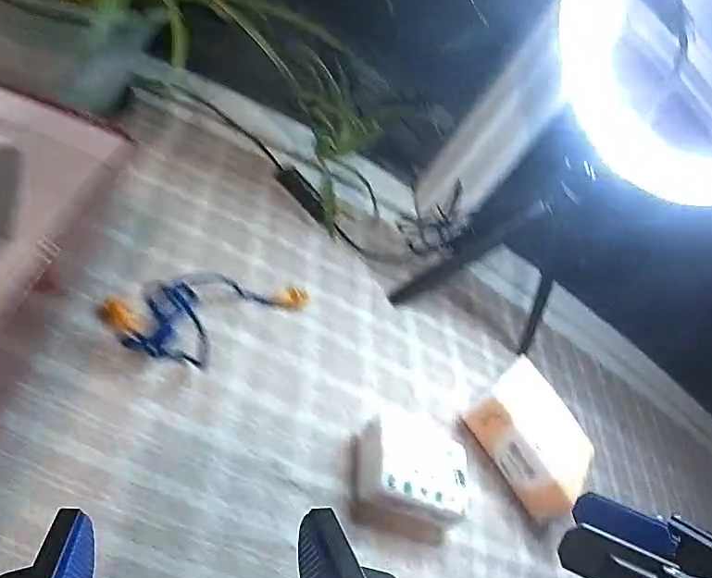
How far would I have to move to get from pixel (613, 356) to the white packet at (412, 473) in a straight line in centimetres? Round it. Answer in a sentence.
A straight line from pixel (613, 356) to the white packet at (412, 473) would be 53 cm long.
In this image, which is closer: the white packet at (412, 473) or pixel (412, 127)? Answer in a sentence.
Weighing the white packet at (412, 473) against pixel (412, 127) for camera distance, the nearer is the white packet at (412, 473).
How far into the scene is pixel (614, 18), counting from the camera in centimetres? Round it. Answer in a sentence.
The range from the camera to pixel (614, 18) is 33 cm.
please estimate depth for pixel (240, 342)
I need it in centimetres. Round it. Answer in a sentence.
The depth at pixel (240, 342) is 35 cm.
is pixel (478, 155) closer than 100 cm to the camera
Yes.
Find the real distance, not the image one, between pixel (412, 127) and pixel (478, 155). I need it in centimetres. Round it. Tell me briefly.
Straight-line distance, pixel (412, 127) to pixel (478, 155): 7 cm.
